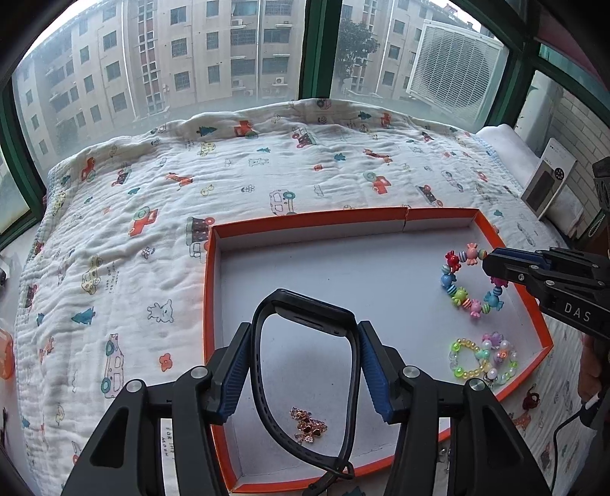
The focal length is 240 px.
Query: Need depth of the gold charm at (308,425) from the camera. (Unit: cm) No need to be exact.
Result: Roughly 13 centimetres.
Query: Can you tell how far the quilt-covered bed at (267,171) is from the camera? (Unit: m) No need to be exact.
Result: That's 0.27 metres.
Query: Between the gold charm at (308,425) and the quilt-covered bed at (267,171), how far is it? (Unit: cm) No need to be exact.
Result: Straight line: 27 centimetres.
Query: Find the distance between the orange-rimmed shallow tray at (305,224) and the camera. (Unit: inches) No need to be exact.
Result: Estimated at 8 inches.
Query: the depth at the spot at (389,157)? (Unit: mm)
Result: 321 millimetres or so.
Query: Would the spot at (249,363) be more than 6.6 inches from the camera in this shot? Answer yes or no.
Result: no
